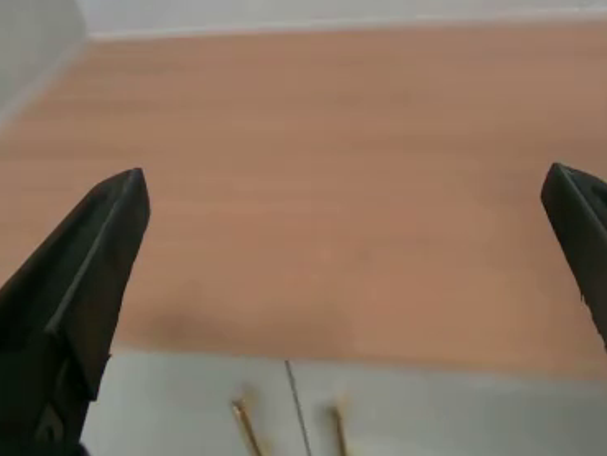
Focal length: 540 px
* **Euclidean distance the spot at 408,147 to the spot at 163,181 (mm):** 261
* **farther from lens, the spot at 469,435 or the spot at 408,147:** spot at 408,147
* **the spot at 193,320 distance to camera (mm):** 428
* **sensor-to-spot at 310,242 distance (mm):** 477
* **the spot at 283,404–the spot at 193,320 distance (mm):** 104
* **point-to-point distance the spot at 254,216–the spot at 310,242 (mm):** 67
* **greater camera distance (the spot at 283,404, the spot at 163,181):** spot at 163,181
